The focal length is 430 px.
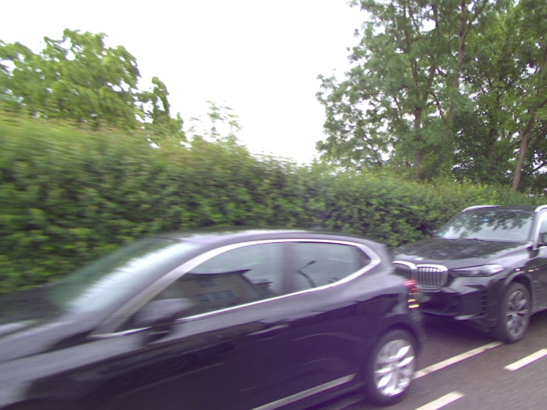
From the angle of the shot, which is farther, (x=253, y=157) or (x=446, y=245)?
(x=253, y=157)

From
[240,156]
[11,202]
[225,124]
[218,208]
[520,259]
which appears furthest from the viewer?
[225,124]

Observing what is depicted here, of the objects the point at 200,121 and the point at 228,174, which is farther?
the point at 200,121

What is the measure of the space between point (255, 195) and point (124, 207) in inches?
85.1

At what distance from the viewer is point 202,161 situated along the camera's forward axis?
7046mm

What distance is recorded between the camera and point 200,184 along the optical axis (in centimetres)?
702

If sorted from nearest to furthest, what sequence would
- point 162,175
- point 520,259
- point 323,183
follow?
point 520,259, point 162,175, point 323,183

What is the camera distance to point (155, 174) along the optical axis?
265 inches

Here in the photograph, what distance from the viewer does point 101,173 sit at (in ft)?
20.5

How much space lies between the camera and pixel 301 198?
26.8 feet

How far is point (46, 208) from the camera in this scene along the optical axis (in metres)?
5.85

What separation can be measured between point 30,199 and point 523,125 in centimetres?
1898

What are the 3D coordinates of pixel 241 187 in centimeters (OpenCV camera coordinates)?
(-52, -29, 735)

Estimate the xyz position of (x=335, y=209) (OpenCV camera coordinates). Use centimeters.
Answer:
(129, 10, 876)

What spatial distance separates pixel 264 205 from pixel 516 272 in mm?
4186

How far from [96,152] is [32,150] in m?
0.72

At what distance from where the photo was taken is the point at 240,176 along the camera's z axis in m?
7.41

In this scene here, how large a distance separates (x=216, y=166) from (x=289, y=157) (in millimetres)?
2498

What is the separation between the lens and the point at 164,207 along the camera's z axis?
6.64 meters

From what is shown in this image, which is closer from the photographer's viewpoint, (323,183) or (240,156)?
(240,156)

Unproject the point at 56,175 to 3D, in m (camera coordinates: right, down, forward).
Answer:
(-2.69, -0.34, 5.78)

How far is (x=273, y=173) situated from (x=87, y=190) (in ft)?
10.4

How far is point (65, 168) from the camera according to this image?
597 cm
